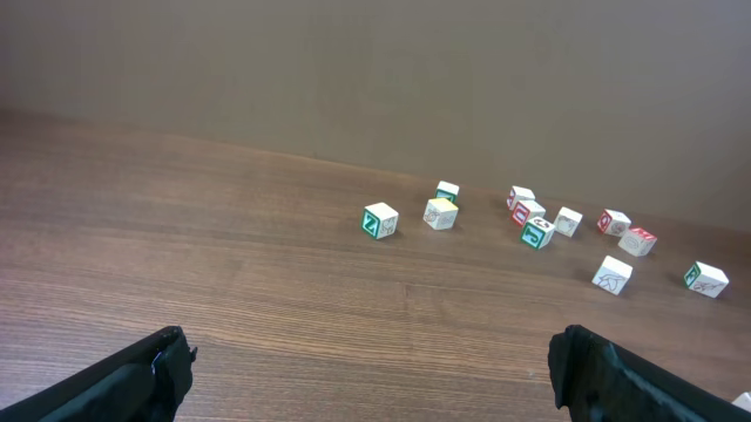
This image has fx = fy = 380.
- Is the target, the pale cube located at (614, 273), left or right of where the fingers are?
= right
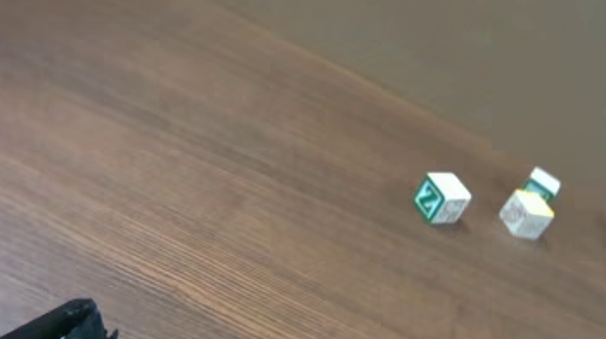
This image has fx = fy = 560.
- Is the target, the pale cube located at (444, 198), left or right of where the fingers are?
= right
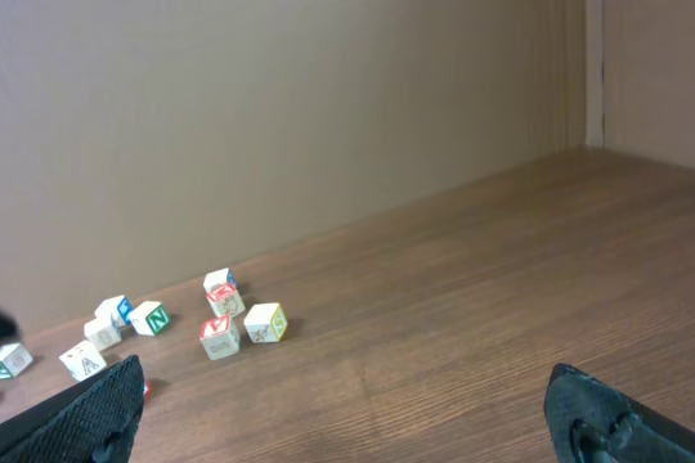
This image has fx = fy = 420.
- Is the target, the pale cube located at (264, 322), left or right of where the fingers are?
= left
